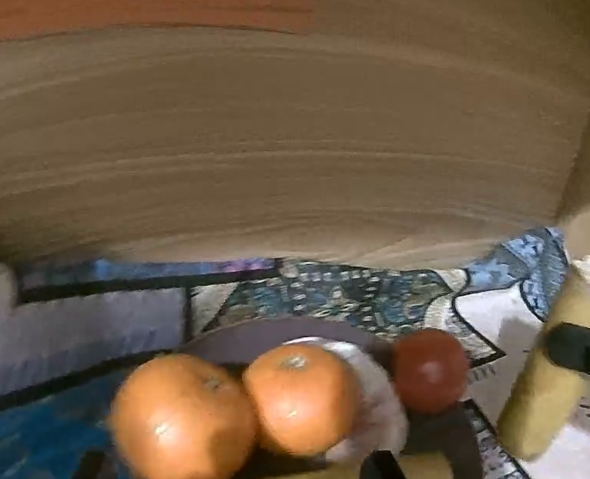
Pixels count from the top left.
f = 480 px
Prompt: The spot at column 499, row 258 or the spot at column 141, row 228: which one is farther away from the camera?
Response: The spot at column 499, row 258.

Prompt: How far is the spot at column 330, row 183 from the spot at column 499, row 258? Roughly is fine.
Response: 190 mm.

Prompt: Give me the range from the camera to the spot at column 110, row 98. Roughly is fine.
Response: 238 mm.

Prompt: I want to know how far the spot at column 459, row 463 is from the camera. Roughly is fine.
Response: 231 mm.

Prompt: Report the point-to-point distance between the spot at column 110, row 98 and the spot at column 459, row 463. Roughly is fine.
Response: 276 mm.

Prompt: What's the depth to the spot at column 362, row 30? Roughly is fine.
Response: 278 mm.

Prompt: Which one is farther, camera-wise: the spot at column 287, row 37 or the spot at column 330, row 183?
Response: The spot at column 330, row 183.

